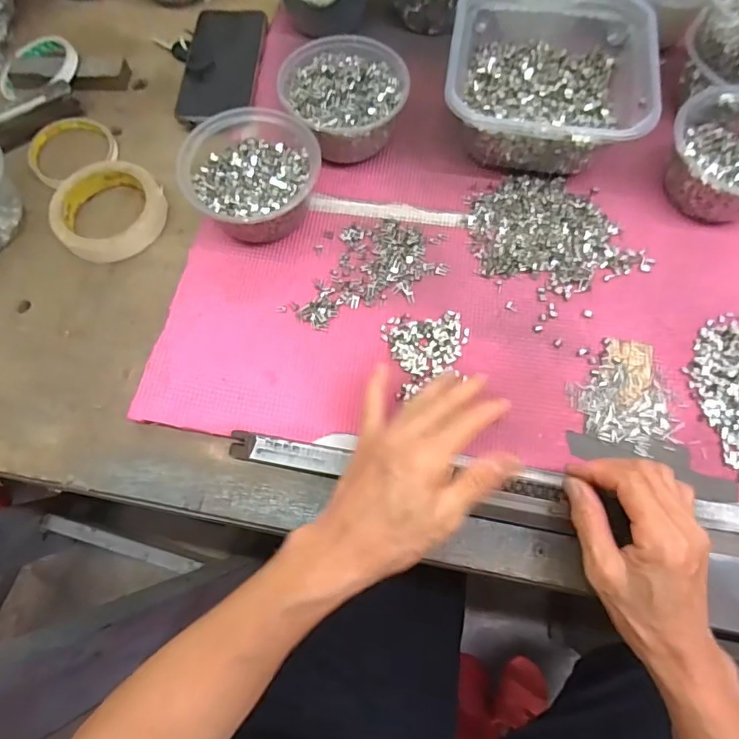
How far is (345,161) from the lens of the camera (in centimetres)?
46.7

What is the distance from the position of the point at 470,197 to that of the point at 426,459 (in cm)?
27.3

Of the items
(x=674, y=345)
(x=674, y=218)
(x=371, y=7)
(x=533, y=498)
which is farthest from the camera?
(x=371, y=7)

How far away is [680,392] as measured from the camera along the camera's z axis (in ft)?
1.298

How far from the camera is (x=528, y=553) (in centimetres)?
36.7

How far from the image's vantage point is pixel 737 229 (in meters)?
0.453

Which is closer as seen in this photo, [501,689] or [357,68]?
[357,68]

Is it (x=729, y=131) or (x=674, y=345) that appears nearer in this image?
(x=674, y=345)

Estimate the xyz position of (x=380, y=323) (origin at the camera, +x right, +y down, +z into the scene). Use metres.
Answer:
(0.009, -0.038, 0.420)

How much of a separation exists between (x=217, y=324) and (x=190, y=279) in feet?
0.172

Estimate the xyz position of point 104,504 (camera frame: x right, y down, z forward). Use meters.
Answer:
(-0.559, 0.286, 1.063)

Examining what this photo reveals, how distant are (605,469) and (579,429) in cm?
6.6

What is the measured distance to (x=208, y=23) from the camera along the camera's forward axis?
0.625m

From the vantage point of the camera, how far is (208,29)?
2.067ft

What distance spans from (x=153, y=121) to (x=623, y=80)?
46.1 cm

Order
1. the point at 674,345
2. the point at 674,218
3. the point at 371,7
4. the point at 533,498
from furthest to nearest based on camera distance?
1. the point at 371,7
2. the point at 674,218
3. the point at 674,345
4. the point at 533,498

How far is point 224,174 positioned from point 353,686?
491 mm

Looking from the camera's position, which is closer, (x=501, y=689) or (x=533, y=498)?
(x=533, y=498)

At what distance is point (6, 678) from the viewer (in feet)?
1.475

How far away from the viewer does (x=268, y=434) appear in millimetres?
388

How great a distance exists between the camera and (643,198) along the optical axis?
1.509 feet

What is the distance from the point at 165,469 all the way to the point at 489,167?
392mm

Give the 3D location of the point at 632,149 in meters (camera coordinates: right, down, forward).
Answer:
(0.248, -0.207, 0.474)
